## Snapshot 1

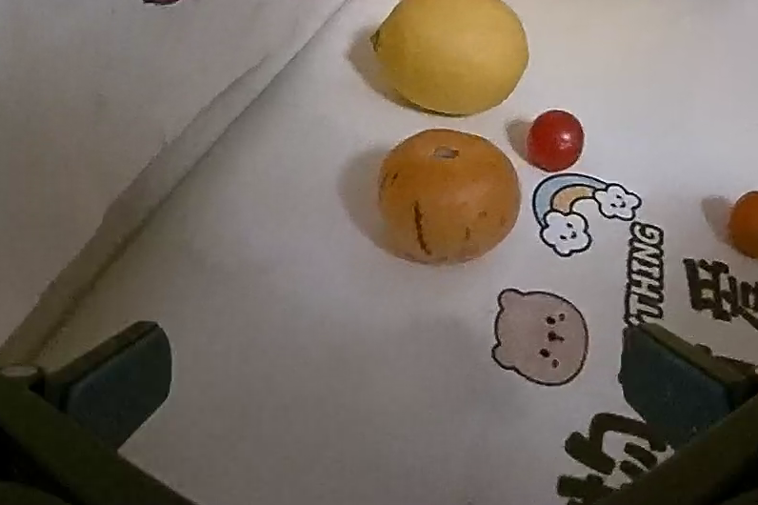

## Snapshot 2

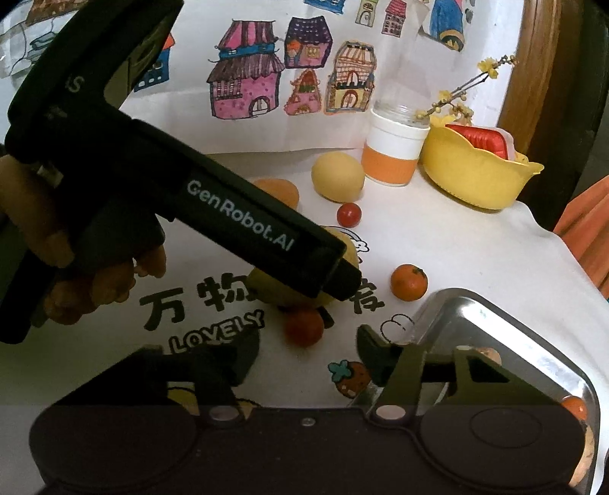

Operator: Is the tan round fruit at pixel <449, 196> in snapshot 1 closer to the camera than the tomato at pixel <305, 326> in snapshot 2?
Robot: No
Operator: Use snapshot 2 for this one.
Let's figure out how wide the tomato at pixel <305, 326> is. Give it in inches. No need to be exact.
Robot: Approx. 1 inch
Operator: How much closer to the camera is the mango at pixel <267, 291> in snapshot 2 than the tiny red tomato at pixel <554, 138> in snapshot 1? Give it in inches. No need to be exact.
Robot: 4 inches
